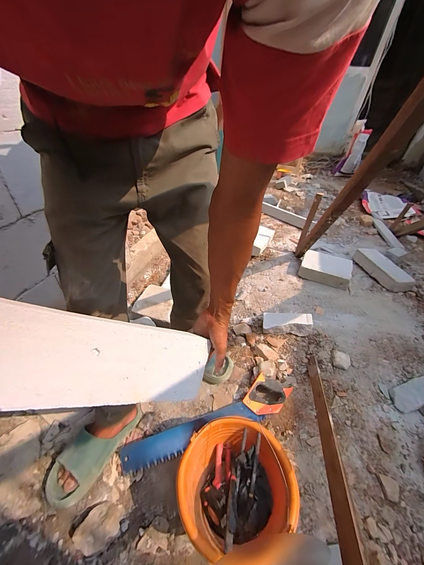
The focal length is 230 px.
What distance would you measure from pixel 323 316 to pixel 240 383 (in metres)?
0.511

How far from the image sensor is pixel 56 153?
0.404m

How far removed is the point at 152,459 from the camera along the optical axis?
2.163 feet

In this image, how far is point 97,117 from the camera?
1.268 feet

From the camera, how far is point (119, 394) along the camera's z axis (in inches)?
15.25

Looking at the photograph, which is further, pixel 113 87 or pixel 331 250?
pixel 331 250

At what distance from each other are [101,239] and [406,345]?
115.7 cm

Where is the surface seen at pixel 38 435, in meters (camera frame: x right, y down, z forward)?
(-0.522, 0.461, 0.682)

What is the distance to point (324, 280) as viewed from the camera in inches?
46.85

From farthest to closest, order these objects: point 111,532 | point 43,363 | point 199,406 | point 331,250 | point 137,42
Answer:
point 331,250, point 199,406, point 111,532, point 43,363, point 137,42

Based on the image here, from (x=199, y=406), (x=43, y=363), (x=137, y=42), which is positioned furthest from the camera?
(x=199, y=406)

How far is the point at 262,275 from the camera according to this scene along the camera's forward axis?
1300 mm

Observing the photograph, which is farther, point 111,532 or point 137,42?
point 111,532

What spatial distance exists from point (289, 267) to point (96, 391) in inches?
46.57

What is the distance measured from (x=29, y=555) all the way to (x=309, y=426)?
75.7 centimetres

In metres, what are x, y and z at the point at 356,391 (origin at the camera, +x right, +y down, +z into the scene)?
(0.497, 0.375, 0.780)

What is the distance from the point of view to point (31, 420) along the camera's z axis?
0.718 m

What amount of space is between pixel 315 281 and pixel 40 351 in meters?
1.215

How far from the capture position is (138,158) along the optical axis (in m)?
0.420

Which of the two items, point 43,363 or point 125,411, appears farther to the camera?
point 125,411

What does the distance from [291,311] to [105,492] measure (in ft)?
2.968

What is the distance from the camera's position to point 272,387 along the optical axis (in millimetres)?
750

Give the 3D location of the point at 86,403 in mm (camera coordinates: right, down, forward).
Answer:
(-198, 189, 356)
